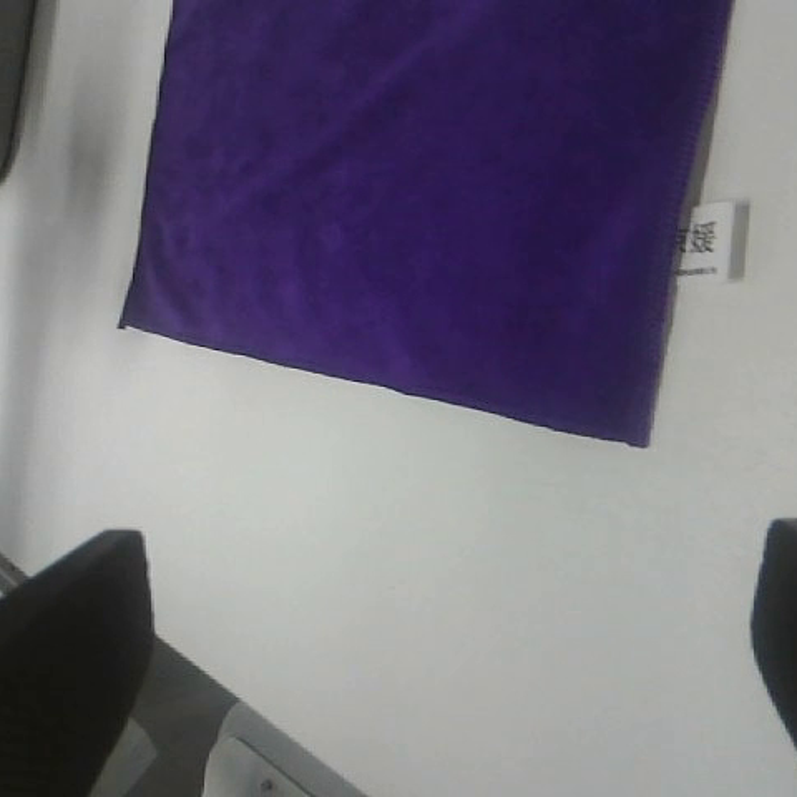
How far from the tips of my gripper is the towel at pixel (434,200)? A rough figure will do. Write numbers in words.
twenty-four centimetres

